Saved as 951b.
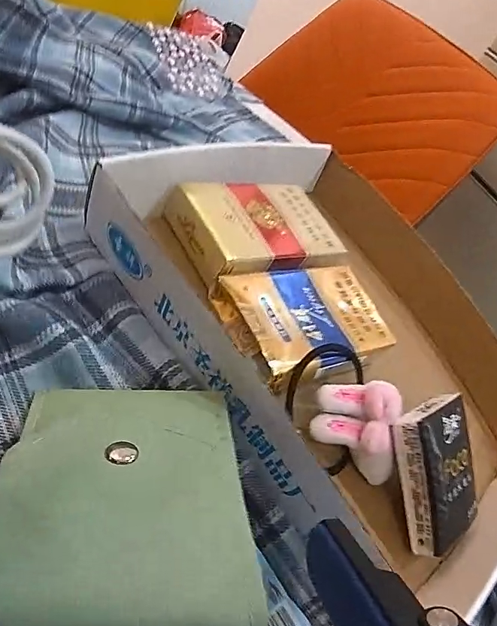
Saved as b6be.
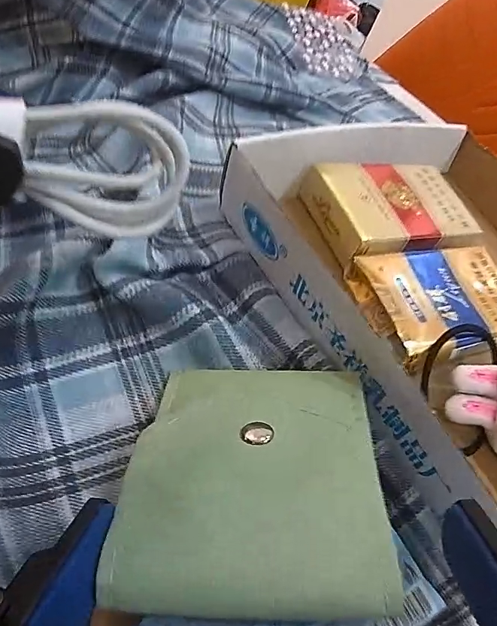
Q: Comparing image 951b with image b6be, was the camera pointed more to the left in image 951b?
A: no
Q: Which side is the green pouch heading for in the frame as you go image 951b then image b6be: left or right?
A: right
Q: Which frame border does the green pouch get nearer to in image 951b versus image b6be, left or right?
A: left
